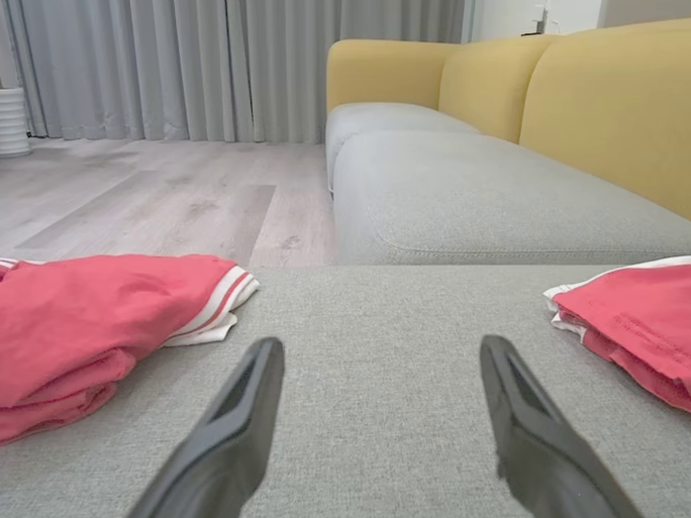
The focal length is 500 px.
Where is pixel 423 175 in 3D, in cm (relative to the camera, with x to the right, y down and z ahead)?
(14.8, -15.6, 94.1)

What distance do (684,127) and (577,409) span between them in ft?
2.844

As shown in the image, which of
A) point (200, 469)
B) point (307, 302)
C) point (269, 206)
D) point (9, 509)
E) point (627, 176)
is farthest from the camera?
point (269, 206)

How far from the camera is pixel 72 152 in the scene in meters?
3.150

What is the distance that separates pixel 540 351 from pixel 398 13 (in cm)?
369.2

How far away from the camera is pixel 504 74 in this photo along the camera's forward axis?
5.907ft

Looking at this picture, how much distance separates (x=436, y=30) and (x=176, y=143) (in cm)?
198.1

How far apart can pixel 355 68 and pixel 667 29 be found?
1991mm

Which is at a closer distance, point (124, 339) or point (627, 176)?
point (124, 339)

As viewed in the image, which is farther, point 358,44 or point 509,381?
point 358,44

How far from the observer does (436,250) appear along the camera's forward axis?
2.155ft

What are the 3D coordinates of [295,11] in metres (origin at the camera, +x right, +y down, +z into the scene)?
(-0.326, -1.650, 3.517)

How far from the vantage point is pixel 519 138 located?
5.521 feet

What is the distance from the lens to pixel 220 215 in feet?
6.468

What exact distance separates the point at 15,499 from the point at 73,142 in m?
3.773

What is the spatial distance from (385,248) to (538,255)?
0.209m

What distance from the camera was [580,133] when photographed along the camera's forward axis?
1.271 metres

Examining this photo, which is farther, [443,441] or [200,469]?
[443,441]

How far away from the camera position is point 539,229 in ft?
2.269

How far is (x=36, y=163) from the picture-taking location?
2.881m

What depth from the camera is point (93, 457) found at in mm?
235

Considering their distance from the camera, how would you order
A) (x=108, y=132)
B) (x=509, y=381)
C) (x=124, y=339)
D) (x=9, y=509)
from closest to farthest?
1. (x=509, y=381)
2. (x=9, y=509)
3. (x=124, y=339)
4. (x=108, y=132)

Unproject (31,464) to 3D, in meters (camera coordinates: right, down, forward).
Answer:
(-0.150, 0.098, 0.232)
